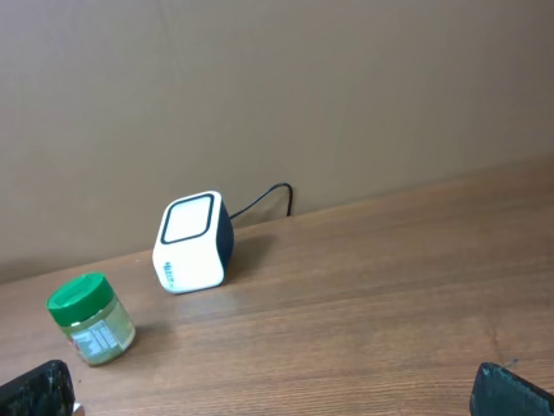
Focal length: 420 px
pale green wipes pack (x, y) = Not found.
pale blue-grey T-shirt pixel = No pale blue-grey T-shirt in this image.
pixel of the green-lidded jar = (92, 319)
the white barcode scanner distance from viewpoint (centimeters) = 51.4
